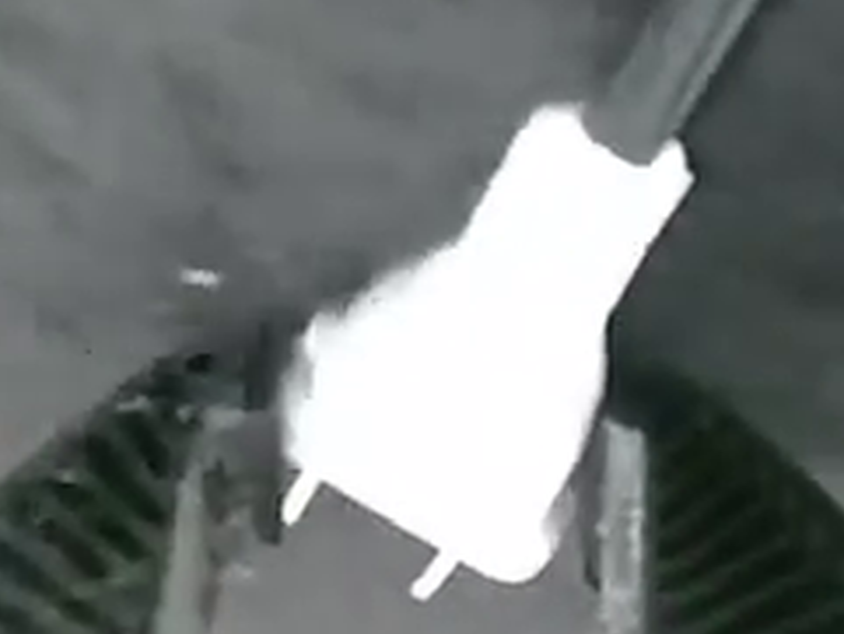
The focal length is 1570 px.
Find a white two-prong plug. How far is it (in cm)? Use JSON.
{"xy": [478, 345], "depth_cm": 10.9}
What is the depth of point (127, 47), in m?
0.103
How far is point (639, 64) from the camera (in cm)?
9.2
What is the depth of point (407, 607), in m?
0.156
